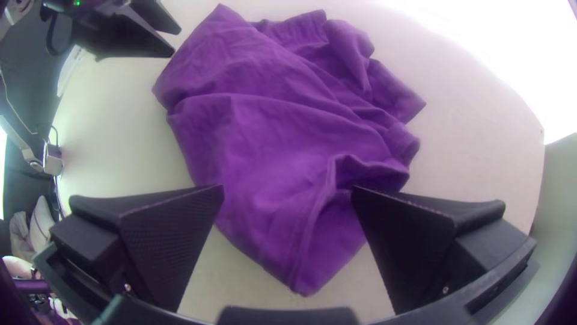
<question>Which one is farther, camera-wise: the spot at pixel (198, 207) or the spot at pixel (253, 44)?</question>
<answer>the spot at pixel (253, 44)</answer>
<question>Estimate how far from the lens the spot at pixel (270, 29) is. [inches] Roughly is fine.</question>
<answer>Approximately 9 inches.</answer>
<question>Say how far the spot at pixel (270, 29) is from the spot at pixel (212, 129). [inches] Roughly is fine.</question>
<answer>roughly 6 inches</answer>
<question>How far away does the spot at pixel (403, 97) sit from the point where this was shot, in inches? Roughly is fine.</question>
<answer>It's 6 inches away.</answer>
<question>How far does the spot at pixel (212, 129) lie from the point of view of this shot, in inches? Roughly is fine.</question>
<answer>It's about 5 inches away.</answer>
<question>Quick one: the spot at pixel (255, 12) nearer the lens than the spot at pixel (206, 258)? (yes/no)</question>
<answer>no</answer>
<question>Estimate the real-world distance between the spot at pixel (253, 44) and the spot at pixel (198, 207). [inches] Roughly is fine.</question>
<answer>roughly 5 inches</answer>
